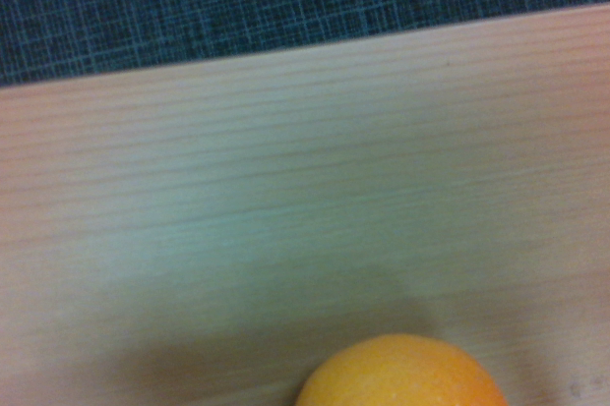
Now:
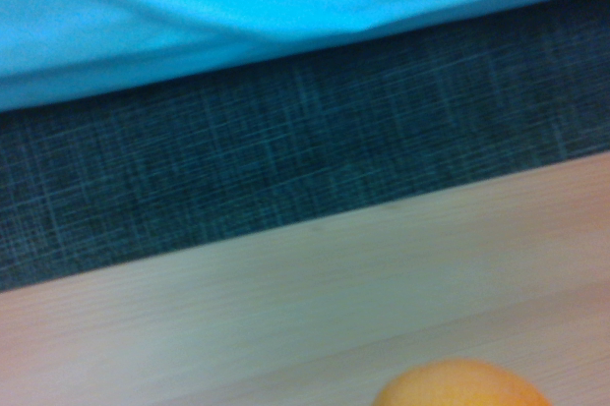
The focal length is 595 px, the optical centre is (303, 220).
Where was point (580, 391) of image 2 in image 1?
out of view
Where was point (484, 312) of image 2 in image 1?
out of view
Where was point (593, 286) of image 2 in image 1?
out of view
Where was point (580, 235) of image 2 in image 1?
out of view
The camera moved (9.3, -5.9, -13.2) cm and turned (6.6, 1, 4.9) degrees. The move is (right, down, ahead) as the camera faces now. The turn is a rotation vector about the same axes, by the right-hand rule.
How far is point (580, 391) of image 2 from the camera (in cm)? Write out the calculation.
In image 1: out of view, so can't triangulate
Depth by eye ≈ 28.9 cm
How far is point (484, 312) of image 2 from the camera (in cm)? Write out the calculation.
In image 1: out of view, so can't triangulate
Depth by eye ≈ 27.8 cm
